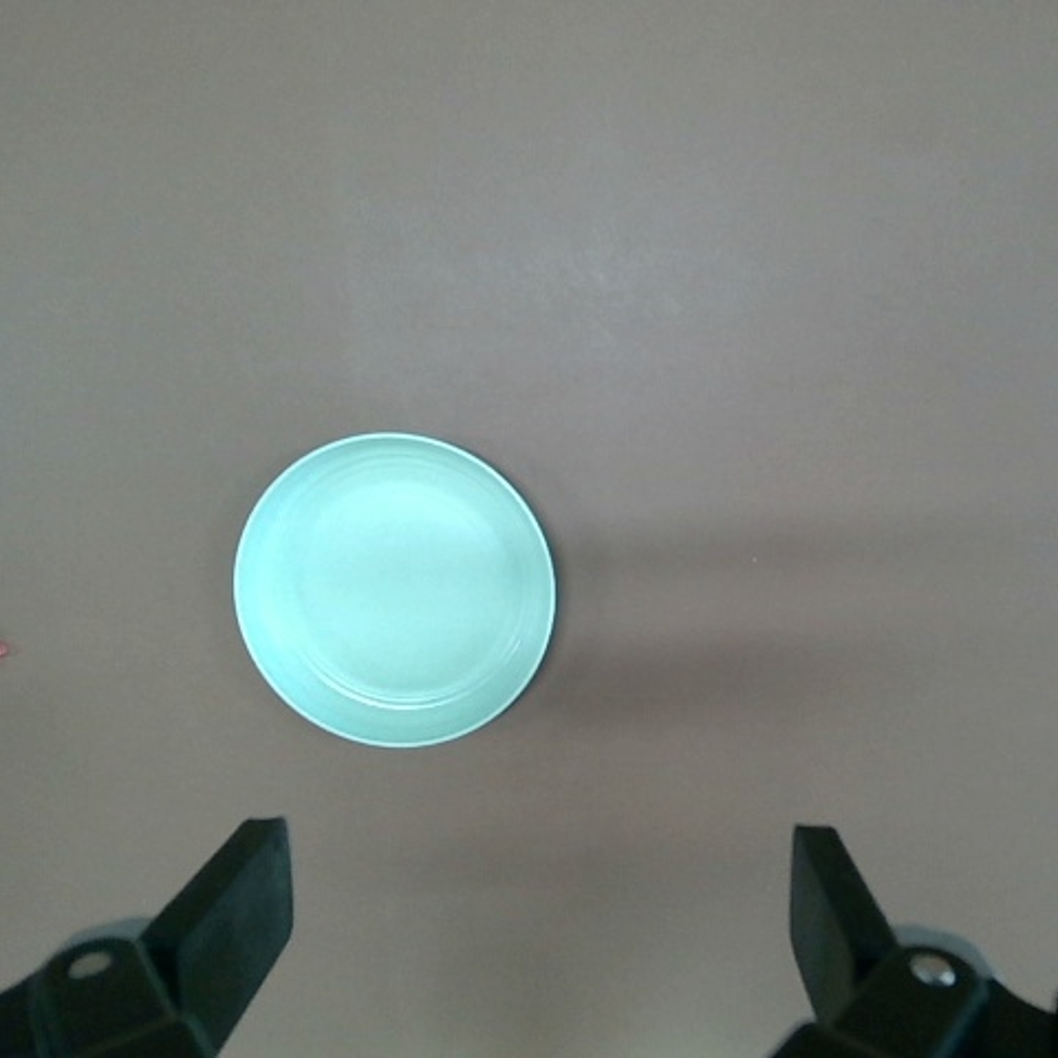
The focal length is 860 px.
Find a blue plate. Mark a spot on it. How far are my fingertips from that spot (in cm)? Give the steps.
Where the fingertips would meet: at (548, 843), depth ≈ 16.4 cm
Blue plate: at (395, 574), depth ≈ 54.2 cm
Forward = object depth - fingertip depth = 54.2 - 16.4 = 37.8 cm
Right of the fingertips ≈ -12.2 cm
Down from the fingertips ≈ -3.3 cm
Distance = √(forward² + right² + down²) = √(37.8² + (-12.2)² + (-3.3)²) = 39.9 cm
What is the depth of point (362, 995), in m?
0.59
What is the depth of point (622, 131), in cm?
50.4
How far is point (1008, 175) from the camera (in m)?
0.50
